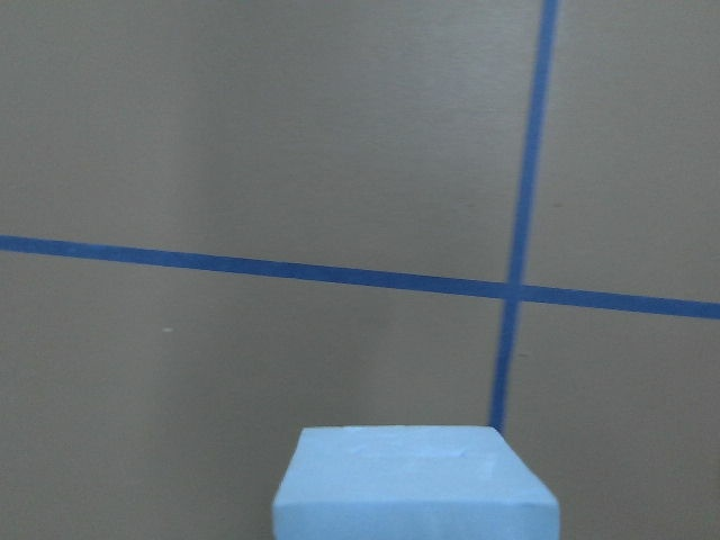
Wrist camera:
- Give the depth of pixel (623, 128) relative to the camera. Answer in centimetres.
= 32.5
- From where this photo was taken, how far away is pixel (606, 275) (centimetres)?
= 31.9
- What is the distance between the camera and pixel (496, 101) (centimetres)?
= 33.0
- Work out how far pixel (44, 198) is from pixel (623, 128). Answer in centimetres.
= 37.4
